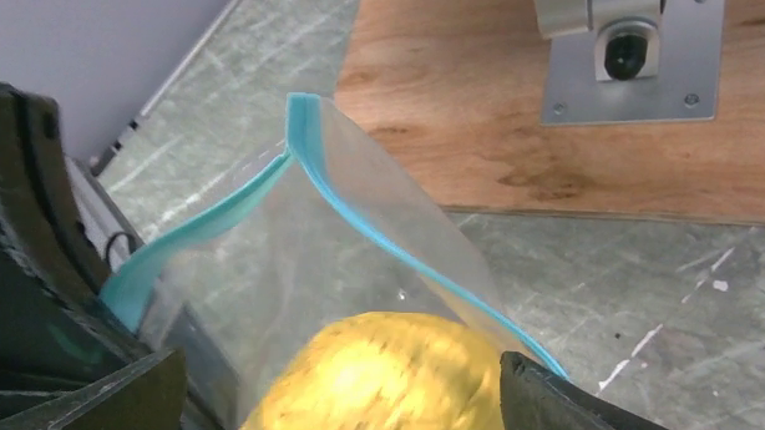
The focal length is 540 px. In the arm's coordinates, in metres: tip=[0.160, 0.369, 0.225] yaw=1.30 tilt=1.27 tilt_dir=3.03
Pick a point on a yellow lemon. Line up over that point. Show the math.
Yellow lemon: at (383, 421)
Spot straight below the gripper: (385, 382)
Offset right in the image ~ -0.002 m
Offset up in the image ~ -0.013 m
Image right, in the arm's axes = (cos(yaw), sin(yaw)) = (cos(1.30), sin(1.30)) = (0.267, 0.964)
Image up, in the arm's axes = (-sin(yaw), cos(yaw)) = (-0.964, 0.267)
Move = offset right * image right + offset up * image up = -0.002 * (0.267, 0.964) + (-0.013) * (-0.964, 0.267) = (0.012, -0.005) m
Goal = tip + move = (0.160, 0.369) + (0.012, -0.005) = (0.172, 0.364) m
Distance to move = sqrt(0.012**2 + (-0.005)**2) = 0.013 m
Already lined up (within 0.02 m)? 0.013 < 0.02, so yes
